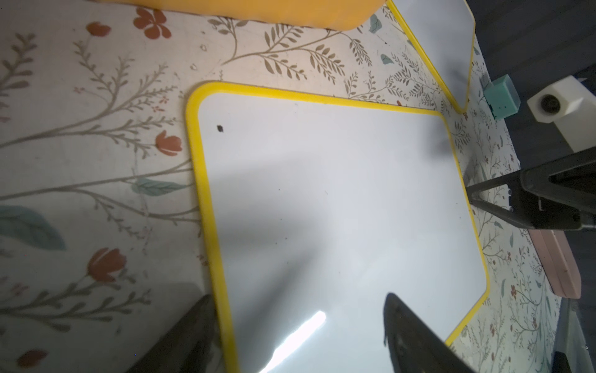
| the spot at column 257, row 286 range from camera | 111 millimetres |
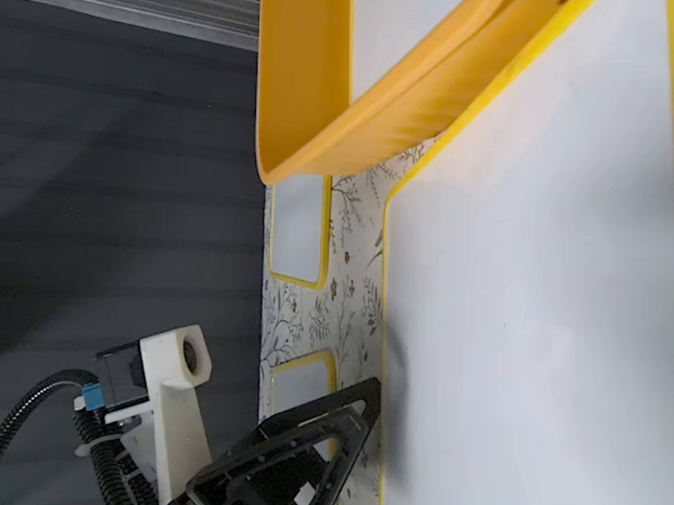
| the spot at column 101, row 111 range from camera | 796 millimetres |
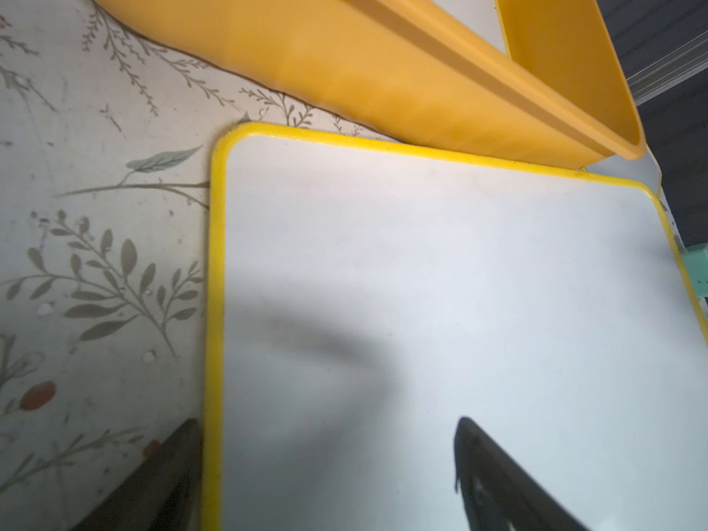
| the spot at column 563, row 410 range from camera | 149 millimetres |
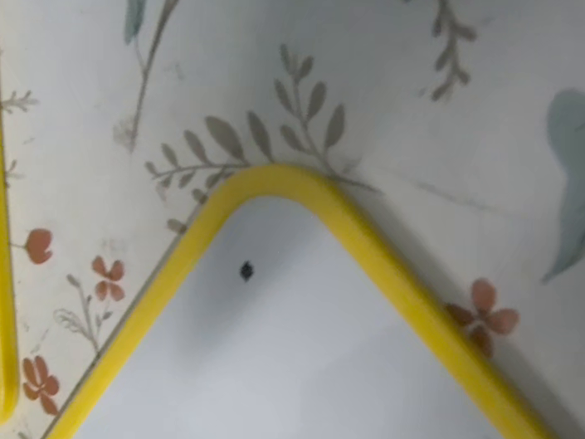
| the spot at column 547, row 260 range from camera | 89 millimetres |
